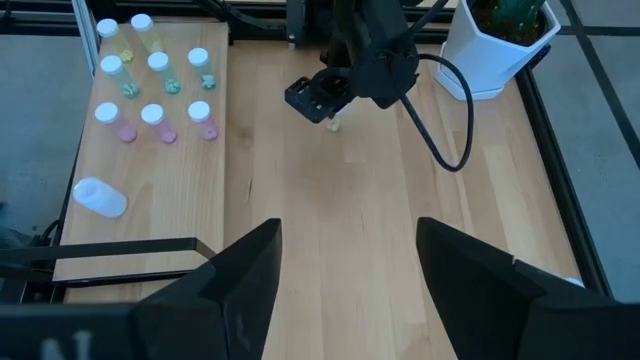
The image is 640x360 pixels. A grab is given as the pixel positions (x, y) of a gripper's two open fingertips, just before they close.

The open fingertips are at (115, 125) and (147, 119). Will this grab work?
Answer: No

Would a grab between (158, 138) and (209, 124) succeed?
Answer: No

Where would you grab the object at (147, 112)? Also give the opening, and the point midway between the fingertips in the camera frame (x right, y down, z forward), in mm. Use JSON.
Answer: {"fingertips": [[144, 134], [176, 117]], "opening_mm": 47, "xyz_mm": [-209, -69, 426]}

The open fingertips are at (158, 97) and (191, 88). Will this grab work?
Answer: No

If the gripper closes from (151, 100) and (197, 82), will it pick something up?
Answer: No

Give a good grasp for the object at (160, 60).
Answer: [[149, 81], [181, 69]]

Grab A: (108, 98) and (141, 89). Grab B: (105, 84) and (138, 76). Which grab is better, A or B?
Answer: B

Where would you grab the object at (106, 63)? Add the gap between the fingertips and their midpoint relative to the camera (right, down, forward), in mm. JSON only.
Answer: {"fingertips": [[105, 86], [137, 70]], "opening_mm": 48, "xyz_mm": [-276, -140, 448]}

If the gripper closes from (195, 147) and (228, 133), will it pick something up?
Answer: No

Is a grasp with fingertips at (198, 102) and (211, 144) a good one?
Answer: Yes

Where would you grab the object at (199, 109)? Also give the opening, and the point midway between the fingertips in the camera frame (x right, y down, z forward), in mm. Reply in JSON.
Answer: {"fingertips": [[187, 128], [221, 116]], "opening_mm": 47, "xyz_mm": [-154, -75, 434]}

